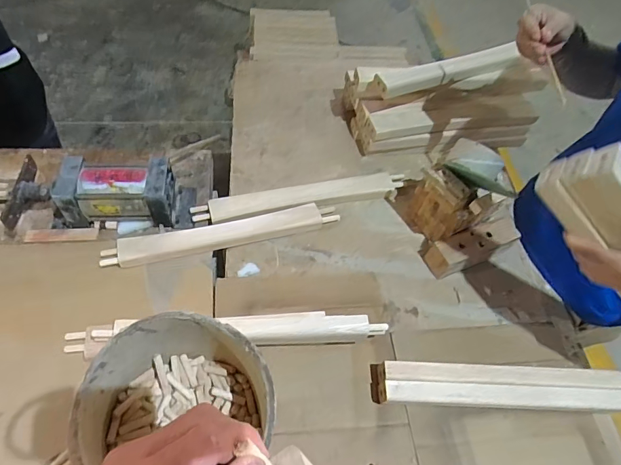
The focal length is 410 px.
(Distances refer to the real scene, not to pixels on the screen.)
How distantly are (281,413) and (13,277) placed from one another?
50.1 centimetres

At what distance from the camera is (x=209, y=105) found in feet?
6.564

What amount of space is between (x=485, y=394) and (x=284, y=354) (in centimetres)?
29.3

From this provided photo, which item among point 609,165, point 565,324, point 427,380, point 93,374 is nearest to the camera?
point 93,374

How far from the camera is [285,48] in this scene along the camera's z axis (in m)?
1.629

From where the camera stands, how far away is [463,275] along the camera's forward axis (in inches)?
30.13

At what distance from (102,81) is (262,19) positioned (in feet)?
2.903

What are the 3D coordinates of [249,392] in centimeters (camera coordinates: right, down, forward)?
(-8.6, 22.3, 57.0)

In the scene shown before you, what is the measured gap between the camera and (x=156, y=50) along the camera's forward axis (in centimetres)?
206.4

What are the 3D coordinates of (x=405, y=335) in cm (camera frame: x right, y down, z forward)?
(15.5, 17.1, 69.5)

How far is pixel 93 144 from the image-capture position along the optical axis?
1.768 m

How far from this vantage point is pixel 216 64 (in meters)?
2.044

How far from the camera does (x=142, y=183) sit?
2.212 ft

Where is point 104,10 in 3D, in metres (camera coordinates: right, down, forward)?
(-1.111, -1.197, 2.129)

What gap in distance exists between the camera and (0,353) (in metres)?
0.587

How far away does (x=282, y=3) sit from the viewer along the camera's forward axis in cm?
231.1

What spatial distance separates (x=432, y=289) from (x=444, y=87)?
16.15 inches

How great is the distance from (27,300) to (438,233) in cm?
71.6

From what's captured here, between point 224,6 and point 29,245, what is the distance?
209.6cm

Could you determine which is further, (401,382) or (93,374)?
(401,382)

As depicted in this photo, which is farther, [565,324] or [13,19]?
[13,19]

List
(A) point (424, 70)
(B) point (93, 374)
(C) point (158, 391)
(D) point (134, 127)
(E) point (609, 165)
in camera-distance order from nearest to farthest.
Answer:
(B) point (93, 374) < (E) point (609, 165) < (C) point (158, 391) < (A) point (424, 70) < (D) point (134, 127)

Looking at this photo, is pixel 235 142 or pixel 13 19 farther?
pixel 13 19
